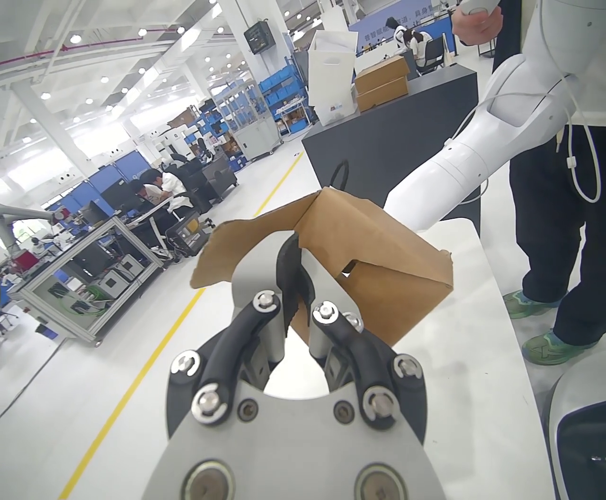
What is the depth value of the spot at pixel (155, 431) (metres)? About 1.269 metres from the camera.
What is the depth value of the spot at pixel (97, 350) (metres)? About 2.232 metres from the camera.
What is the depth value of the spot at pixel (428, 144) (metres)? About 0.949 metres from the camera.
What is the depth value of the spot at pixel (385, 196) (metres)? About 1.164 metres from the camera.
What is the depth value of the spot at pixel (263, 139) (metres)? About 5.554 metres from the camera.
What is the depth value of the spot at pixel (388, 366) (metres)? About 0.072 metres from the camera.
